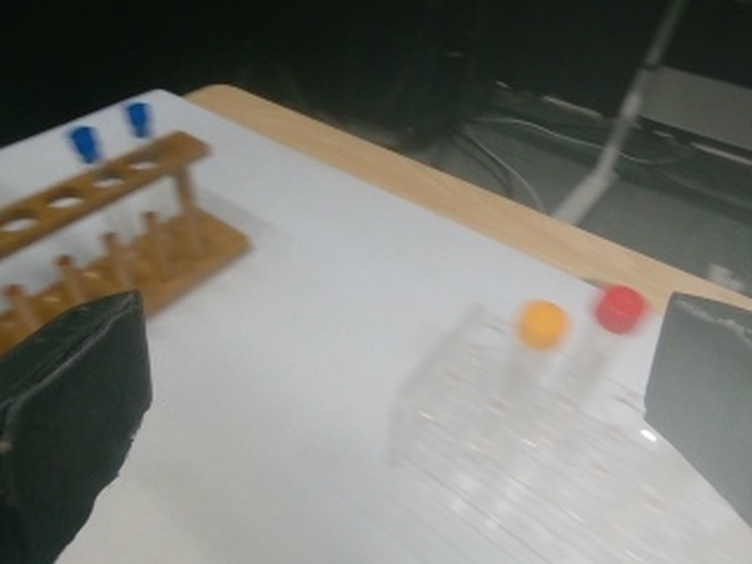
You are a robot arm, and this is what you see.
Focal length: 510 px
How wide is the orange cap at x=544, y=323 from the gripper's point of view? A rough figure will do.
2 cm.
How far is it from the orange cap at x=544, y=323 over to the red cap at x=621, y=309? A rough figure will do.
3 cm.
